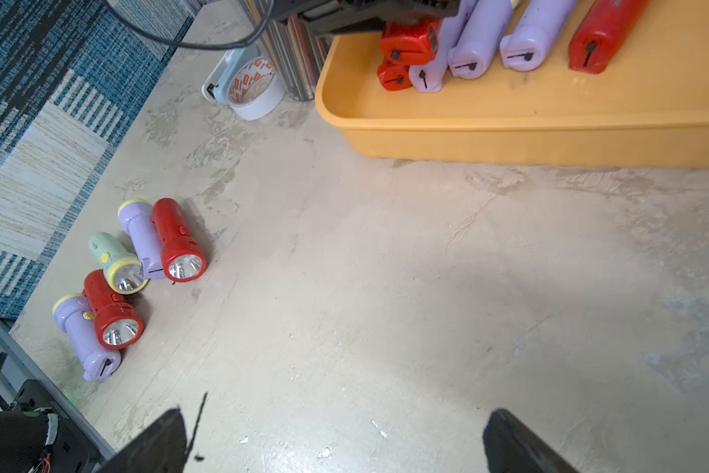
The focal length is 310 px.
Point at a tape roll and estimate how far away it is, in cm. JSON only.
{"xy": [257, 92], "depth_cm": 47.8}
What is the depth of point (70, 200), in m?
0.619
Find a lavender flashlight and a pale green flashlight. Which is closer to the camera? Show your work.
Lavender flashlight: pixel (527, 46), depth ≈ 27.5 cm
Pale green flashlight: pixel (122, 268), depth ≈ 39.6 cm
Compare the depths: 27.5 < 39.6
Answer: lavender flashlight
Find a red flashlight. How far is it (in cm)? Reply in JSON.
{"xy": [184, 261], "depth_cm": 36.7}
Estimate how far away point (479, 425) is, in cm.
21.9
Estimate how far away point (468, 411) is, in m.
0.224
